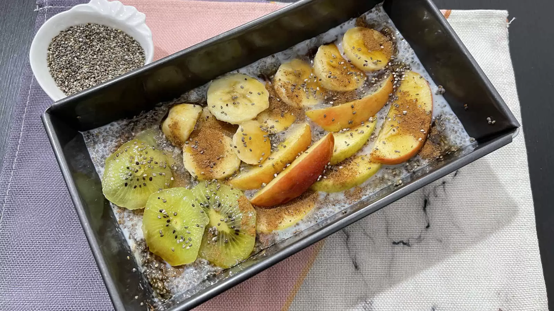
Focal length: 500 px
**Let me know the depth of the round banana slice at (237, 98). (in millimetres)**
300 millimetres

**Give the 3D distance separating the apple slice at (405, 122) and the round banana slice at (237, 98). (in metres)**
0.101 metres

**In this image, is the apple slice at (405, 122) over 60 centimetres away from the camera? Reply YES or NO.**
NO

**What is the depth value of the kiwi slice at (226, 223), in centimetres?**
28.1 centimetres

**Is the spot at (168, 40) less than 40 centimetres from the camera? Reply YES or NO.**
YES

